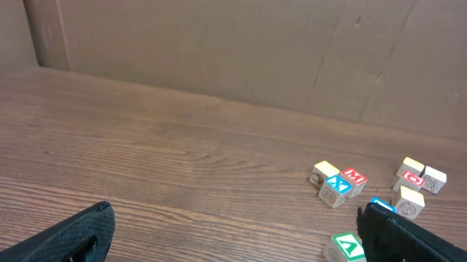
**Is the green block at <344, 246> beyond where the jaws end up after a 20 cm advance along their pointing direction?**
no

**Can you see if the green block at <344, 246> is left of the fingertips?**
no

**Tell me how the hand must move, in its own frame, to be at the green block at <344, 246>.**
right by 11.8 cm, down by 14.8 cm, forward by 10.0 cm

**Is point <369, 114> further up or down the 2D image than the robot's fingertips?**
up

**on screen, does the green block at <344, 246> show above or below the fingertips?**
below

